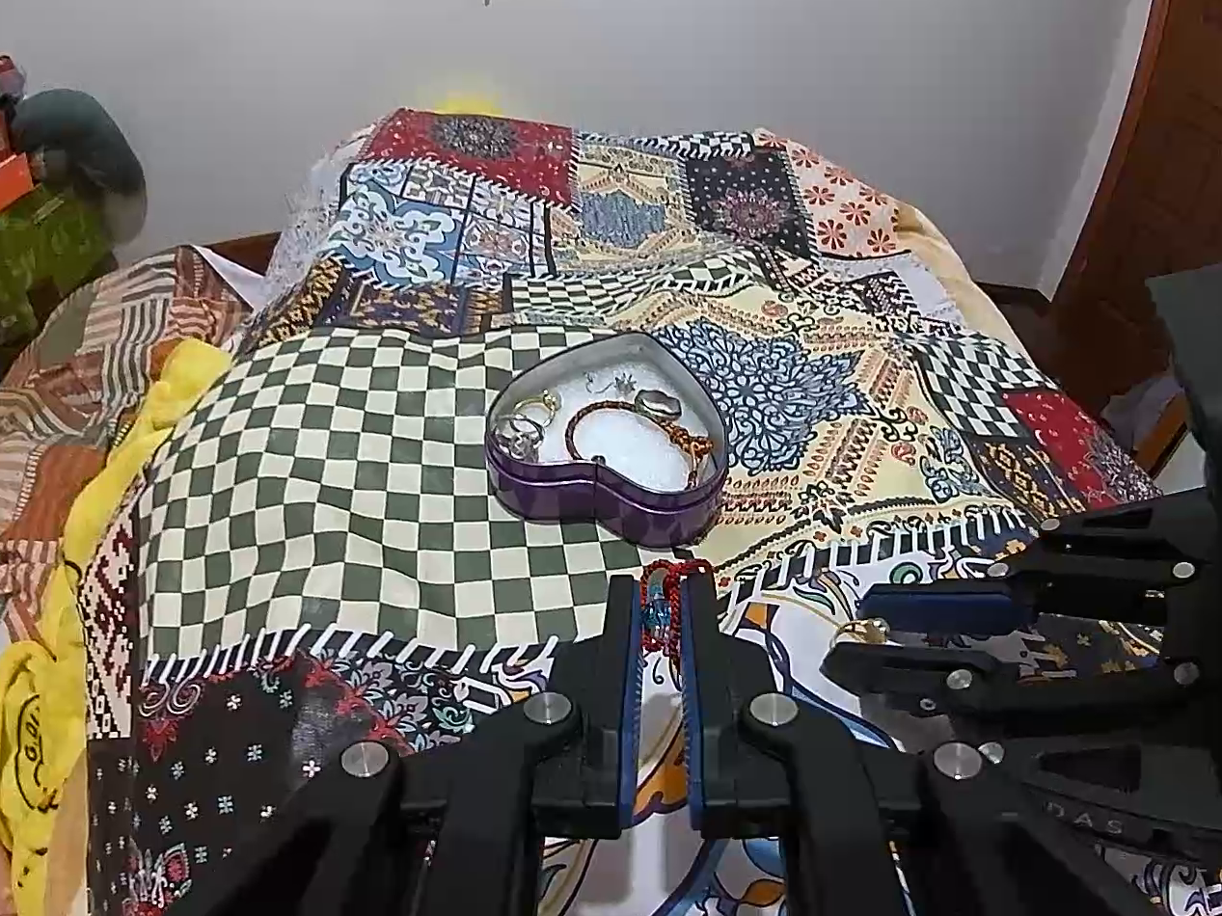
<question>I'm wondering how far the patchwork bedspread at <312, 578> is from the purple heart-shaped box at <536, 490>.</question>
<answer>0.096 meters</answer>
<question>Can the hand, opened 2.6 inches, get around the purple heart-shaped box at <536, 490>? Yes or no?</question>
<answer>No</answer>
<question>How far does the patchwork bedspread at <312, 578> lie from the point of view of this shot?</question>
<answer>0.186 meters</answer>
